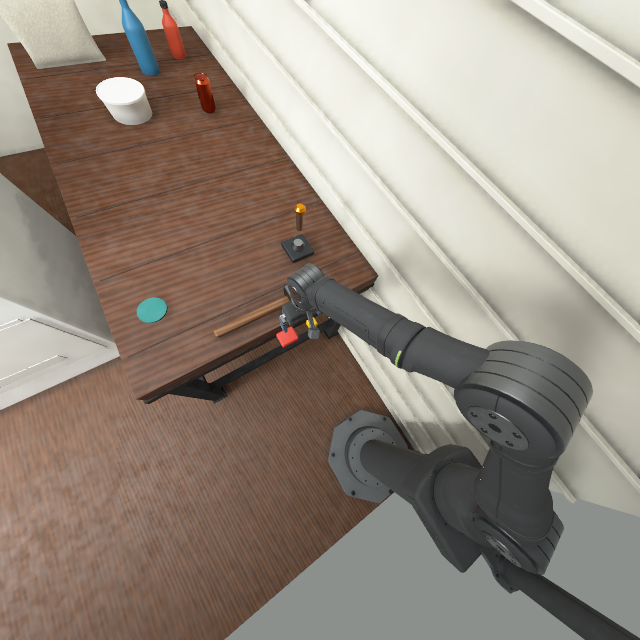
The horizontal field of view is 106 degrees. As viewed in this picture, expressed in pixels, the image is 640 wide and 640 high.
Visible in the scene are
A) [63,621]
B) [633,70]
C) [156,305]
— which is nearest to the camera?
[633,70]

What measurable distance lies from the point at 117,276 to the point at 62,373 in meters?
0.937

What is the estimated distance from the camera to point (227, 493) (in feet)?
4.169

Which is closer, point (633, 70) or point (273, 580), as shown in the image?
point (633, 70)

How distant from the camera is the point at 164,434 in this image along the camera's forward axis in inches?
52.42

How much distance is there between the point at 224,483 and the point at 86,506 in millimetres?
652

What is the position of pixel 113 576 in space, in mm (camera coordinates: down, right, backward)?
(1189, -957, -1106)

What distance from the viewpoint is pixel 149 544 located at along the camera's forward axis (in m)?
1.161

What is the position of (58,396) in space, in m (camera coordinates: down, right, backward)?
(0.428, -1.463, -1.334)

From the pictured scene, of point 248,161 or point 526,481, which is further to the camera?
point 248,161

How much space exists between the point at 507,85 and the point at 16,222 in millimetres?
1698

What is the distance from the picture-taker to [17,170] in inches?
72.11

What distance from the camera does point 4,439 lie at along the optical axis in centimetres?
123.7

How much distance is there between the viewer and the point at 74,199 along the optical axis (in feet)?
2.971

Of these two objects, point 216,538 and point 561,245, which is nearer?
point 561,245

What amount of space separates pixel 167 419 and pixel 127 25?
190.1 cm

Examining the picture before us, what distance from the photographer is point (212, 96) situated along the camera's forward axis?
1128mm

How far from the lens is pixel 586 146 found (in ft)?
1.162

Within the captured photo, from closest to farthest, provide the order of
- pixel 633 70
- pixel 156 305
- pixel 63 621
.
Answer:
pixel 633 70
pixel 156 305
pixel 63 621

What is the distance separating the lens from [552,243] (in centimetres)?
43.0

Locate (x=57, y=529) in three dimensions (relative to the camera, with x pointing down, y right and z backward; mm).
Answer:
(1001, -1254, -1140)

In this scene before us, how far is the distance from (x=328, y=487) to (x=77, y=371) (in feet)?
5.080

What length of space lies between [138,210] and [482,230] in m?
1.157
